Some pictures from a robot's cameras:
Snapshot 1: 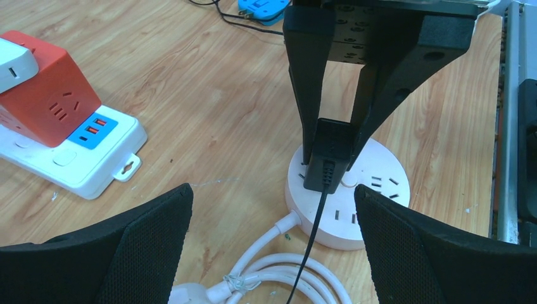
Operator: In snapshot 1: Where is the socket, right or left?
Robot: left
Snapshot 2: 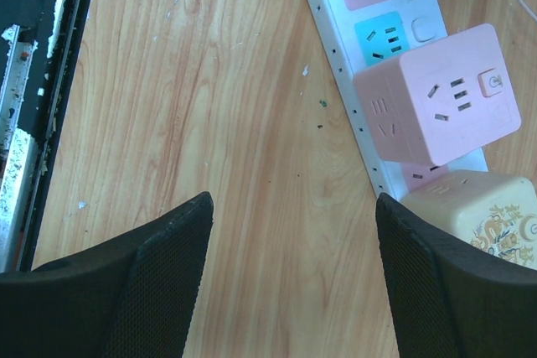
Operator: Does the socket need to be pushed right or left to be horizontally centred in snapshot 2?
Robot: left
